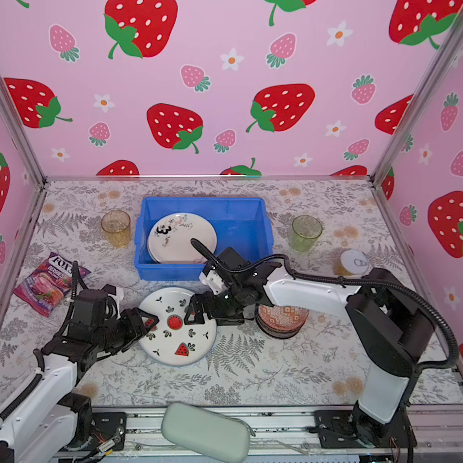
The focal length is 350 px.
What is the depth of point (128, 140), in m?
1.166
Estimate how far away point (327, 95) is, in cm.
103.8
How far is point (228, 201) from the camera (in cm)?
105.7
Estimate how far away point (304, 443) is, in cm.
74.3
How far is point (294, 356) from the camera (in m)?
0.859
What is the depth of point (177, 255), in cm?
99.1
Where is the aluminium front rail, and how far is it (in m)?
(271, 428), 0.773 m
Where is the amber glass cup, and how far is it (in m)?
(117, 230), 0.977 m
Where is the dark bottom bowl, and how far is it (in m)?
(275, 333), 0.816 m
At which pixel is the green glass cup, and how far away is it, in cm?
(303, 239), 98.6 cm
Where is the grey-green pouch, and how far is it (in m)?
(200, 429), 0.733 m
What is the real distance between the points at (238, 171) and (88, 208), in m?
0.535
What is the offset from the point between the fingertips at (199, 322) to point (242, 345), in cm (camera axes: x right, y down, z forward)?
10.6, 5.8, 0.1
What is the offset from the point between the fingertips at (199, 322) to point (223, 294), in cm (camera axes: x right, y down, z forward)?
5.2, -8.9, -8.4
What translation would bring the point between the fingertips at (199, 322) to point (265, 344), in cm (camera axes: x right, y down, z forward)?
16.4, 5.5, 0.3
